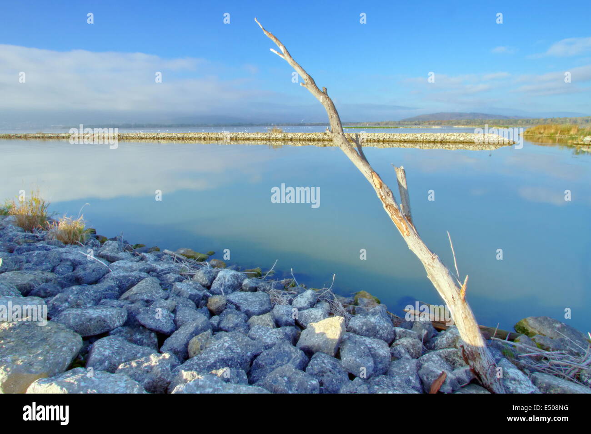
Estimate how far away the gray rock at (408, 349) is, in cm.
274.4
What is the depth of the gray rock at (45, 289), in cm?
308.4
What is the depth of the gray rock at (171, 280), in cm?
399.9
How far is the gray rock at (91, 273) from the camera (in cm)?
368.8
